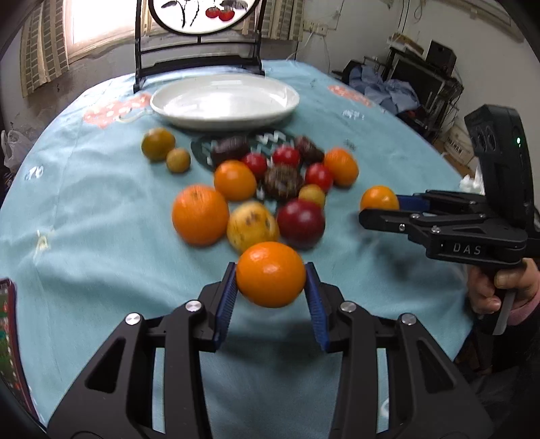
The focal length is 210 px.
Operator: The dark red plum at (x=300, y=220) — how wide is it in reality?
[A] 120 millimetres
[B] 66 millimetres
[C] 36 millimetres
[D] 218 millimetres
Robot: [C] 36 millimetres
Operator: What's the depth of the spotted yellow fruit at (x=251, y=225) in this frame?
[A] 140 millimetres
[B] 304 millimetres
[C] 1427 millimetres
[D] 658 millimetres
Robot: [A] 140 millimetres
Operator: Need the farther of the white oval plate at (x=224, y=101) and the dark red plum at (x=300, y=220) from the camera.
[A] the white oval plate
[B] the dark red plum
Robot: [A] the white oval plate
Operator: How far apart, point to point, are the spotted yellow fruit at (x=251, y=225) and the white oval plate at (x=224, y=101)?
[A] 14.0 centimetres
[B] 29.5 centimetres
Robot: [B] 29.5 centimetres
